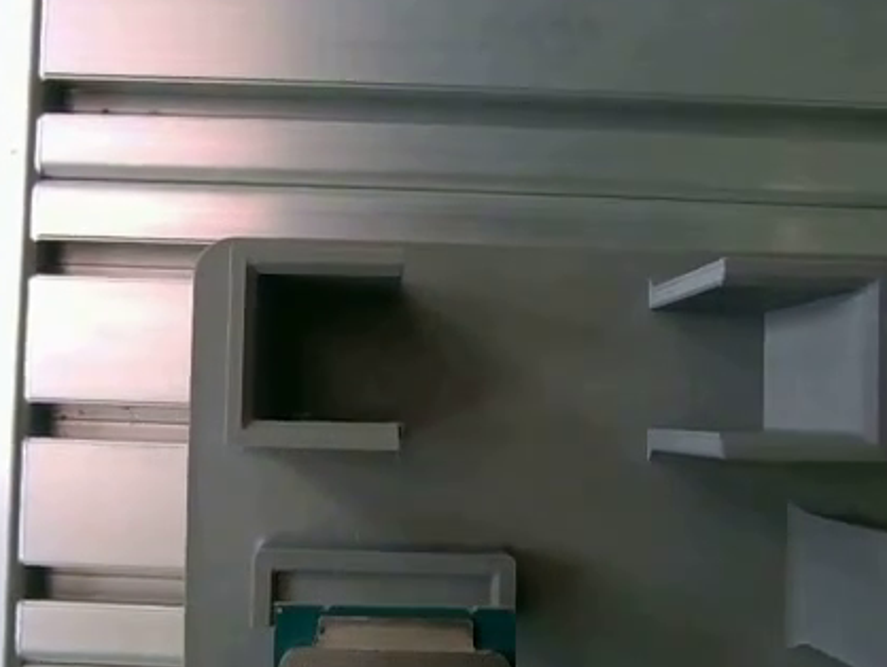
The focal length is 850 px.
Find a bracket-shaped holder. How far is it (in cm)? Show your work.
Pixel: (820, 313)
Opposite edges: (769, 459), (772, 260)
Size in the image = sqrt((772 - 769)**2 + (459 - 260)**2) = 199 px
Real size ~ 3.8 cm
Distance from the camera = focal length * real size / size in the image = 850 * 3.8 / 199 = 16.2 cm
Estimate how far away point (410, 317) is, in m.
0.199
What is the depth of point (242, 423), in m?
0.160
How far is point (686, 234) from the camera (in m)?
0.205
